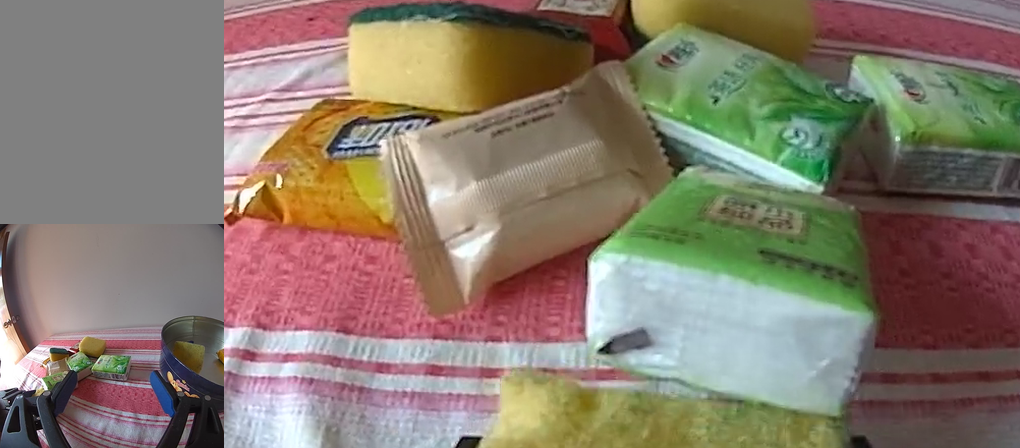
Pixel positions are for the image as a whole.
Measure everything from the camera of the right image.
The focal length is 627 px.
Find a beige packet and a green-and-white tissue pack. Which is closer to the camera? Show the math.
Beige packet: pixel (517, 185), depth ≈ 14.4 cm
Green-and-white tissue pack: pixel (741, 287), depth ≈ 9.8 cm
Comparison: 9.8 < 14.4
Closer: green-and-white tissue pack
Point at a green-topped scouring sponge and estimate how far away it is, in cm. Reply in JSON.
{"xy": [466, 59], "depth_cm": 14.4}
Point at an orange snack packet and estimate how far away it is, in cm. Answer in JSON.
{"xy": [324, 165], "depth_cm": 15.4}
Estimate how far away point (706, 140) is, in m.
0.162
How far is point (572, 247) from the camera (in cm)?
15.6
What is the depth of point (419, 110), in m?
0.170
